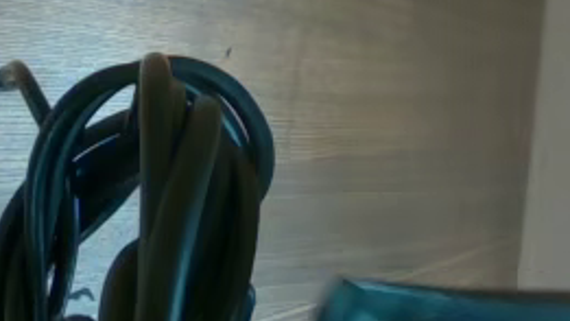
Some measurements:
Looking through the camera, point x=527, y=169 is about 92.2 centimetres away.
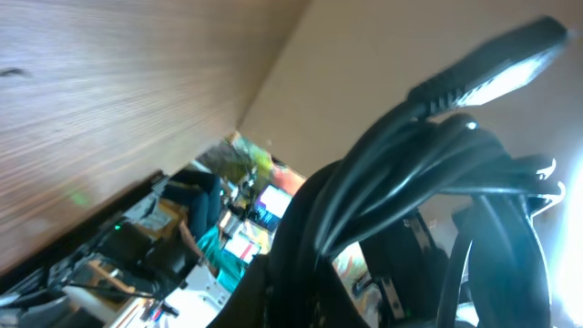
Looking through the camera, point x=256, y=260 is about 8.5 centimetres away.
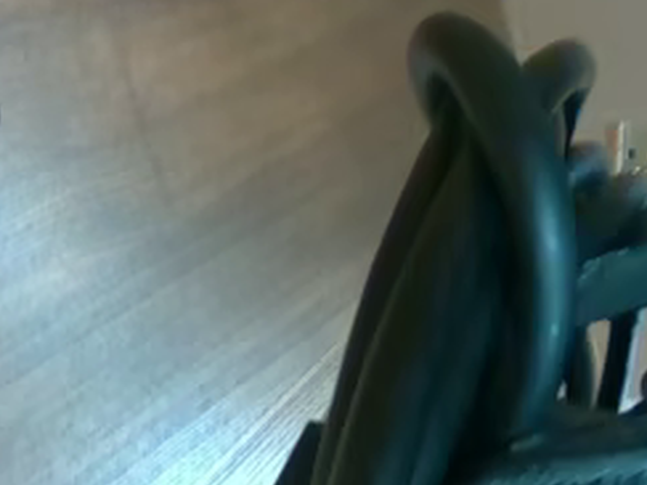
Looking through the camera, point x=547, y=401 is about 8.1 centimetres away.
